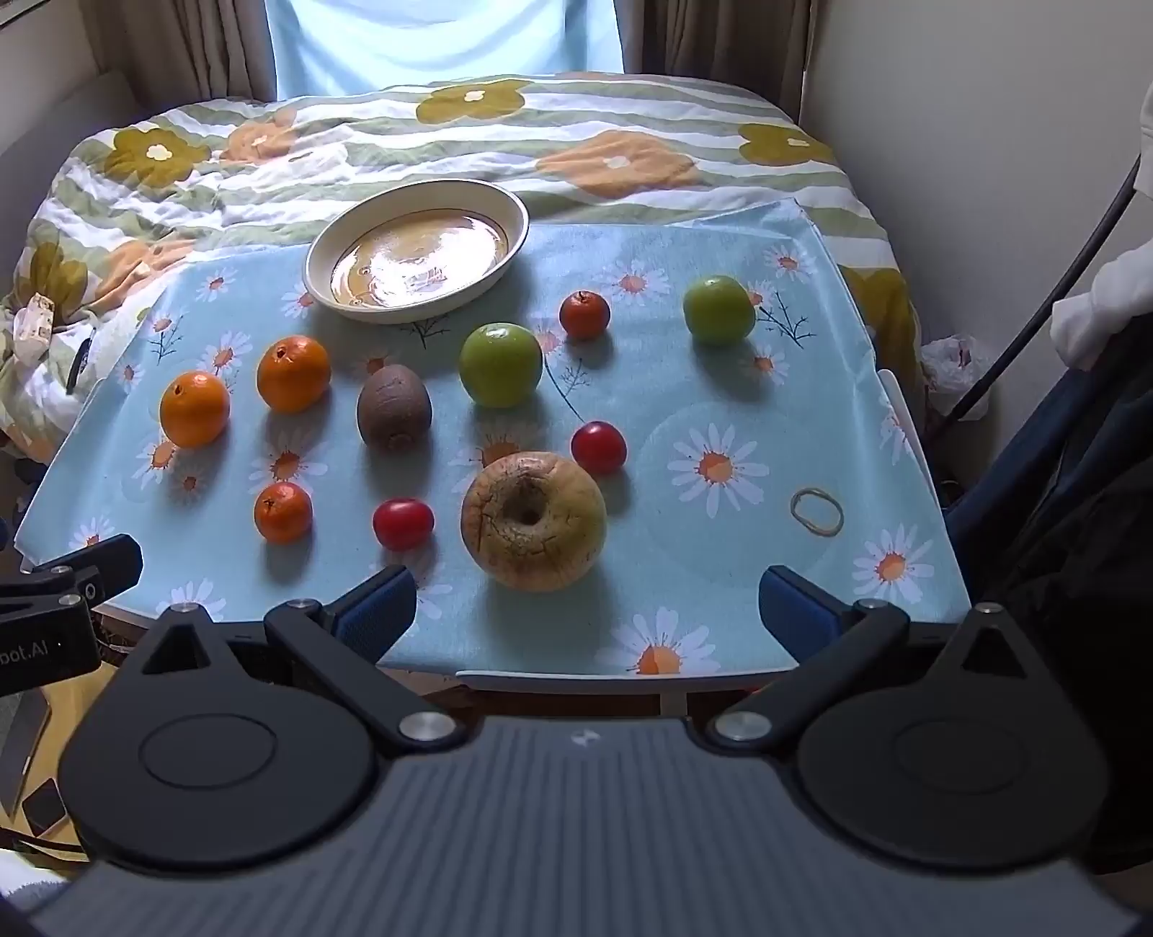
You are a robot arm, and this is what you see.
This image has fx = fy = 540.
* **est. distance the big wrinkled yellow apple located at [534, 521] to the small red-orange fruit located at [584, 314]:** 17.6 cm
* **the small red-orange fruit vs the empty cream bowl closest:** the small red-orange fruit
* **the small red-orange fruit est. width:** 3.7 cm
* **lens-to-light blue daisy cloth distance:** 29.0 cm
